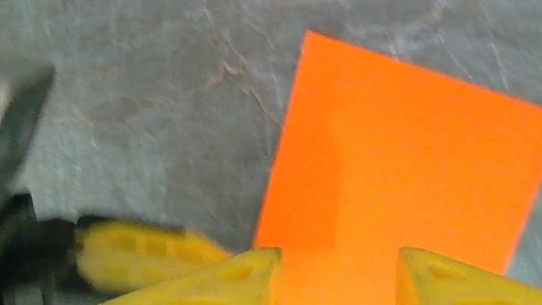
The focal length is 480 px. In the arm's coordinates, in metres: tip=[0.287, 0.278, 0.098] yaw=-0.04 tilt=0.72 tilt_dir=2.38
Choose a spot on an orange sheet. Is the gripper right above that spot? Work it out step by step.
Orange sheet: pixel (400, 154)
Spot straight below the gripper: (475, 192)
Offset right in the picture ≈ -0.027 m
Offset up in the picture ≈ 0.011 m
Picture right, in the arm's axes = (cos(yaw), sin(yaw)) = (cos(-0.04), sin(-0.04)) = (0.999, -0.040)
Picture up, in the arm's axes = (-sin(yaw), cos(yaw)) = (0.040, 0.999)
Move = offset right × picture right + offset up × picture up = -0.027 × (0.999, -0.040) + 0.011 × (0.040, 0.999) = (-0.027, 0.012) m
New position = tip + move = (0.287, 0.278) + (-0.027, 0.012) = (0.260, 0.290) m
Length of the move = √((-0.027)² + 0.012²) = 0.030 m
Lined up (within 0.02 m)? 0.030 ≥ 0.02, so no
